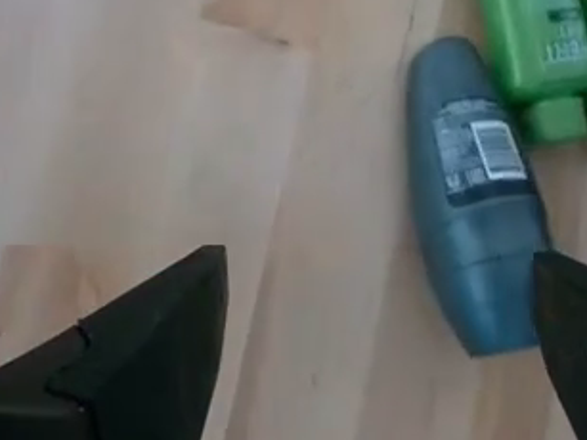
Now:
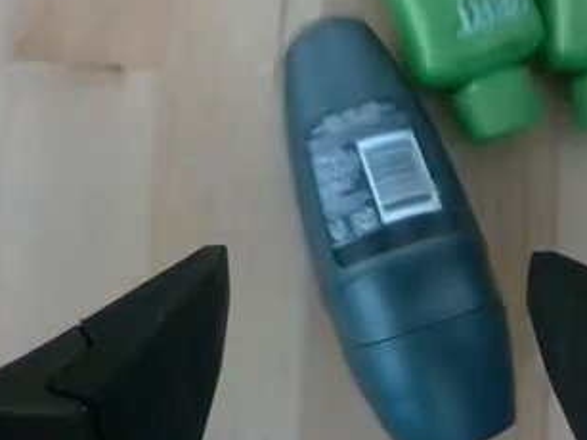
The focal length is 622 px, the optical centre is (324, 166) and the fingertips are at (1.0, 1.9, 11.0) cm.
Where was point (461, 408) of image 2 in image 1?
[524, 319]
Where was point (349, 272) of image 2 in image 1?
[457, 212]
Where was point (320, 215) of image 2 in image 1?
[439, 170]
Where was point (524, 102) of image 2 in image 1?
[578, 121]
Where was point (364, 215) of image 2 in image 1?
[475, 172]
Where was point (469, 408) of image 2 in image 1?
[528, 320]
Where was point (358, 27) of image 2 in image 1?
[470, 47]
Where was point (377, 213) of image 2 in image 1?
[485, 172]
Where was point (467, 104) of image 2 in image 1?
[536, 115]
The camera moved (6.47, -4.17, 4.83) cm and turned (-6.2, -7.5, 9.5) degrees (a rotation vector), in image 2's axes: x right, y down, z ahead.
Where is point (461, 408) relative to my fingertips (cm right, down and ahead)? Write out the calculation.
Same point in image 1: (524, 319)
Lens distortion: small
Corrected for the turn = (524, 319) rotated by (6.2, 7.5, -9.5) degrees = (632, 213)
Disparity in y = 213 − 408 = -195 px
Pixels from centre = 213 − 166 = 47 px
Depth = (focal length × move down − pixels from centre × move ahead) ÷ disparity = (622 × (-4.17) − 47 × 4.83) ÷ (-195) = (-2593.74 − 227.01) ÷ (-195) = -2820.75 ÷ (-195) = 14.5 cm
Right of the camera = (x − centre x) × depth ÷ focal length = (461 − 324) × 14.5 ÷ 622 = 3.2 cm
Down from the camera = (y − centre y) × depth ÷ focal length = (408 − 166) × 14.5 ÷ 622 = 5.6 cm
Offset = (right, down, depth) − fingertips = (3.2, 5.6, 14.5) − (1.0, 1.9, 11.0) = (2.2, 3.7, 3.5) cm
Would closing now pinch that exact spot? no
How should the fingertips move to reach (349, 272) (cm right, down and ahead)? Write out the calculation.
Same point in image 1: (457, 212)
Lens distortion: small
Corrected for the turn = (457, 212) rotated by (6.2, 7.5, -9.5) degrees = (545, 115)
Disparity in x = 545 − 349 = 196 px
Pixels from centre = 545 − 324 = 221 px
Depth = (focal length × move right − pixels from centre × move ahead) ÷ disparity = (622 × 6.47 − 221 × 4.83) ÷ 196 = (4024.34 − 1067.43) ÷ 196 = 2956.91 ÷ 196 = 15.1 cm
Right of the camera = (x − centre x) × depth ÷ focal length = (349 − 324) × 15.1 ÷ 622 = 0.6 cm
Down from the camera = (y − centre y) × depth ÷ focal length = (272 − 166) × 15.1 ÷ 622 = 2.6 cm
Offset = (right, down, depth) − fingertips = (0.6, 2.6, 15.1) − (1.0, 1.9, 11.0) = (-0.4, 0.7, 4.1) cm
Would closing now pinch that exact spot? no
